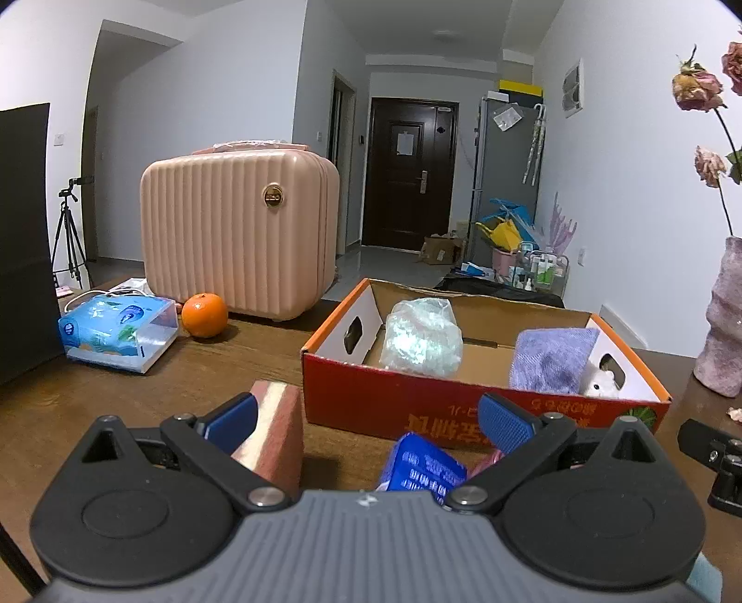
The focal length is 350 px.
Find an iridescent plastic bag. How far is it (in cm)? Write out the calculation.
Position in the image: (423, 342)
Edges: (386, 329), (462, 340)
Size in pixels = √((462 − 386)² + (340 − 329)²) = 77 px
Real size ≈ 5.6 cm
Distance from the camera = focal length × real size / size in pixels = 350 × 5.6 / 77 = 25.5 cm
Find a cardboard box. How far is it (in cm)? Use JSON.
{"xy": [348, 392], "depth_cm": 26.4}
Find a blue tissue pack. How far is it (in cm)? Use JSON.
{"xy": [122, 331], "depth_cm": 30.5}
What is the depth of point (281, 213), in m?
0.407
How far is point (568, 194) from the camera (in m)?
1.799
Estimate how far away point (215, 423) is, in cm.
10.0
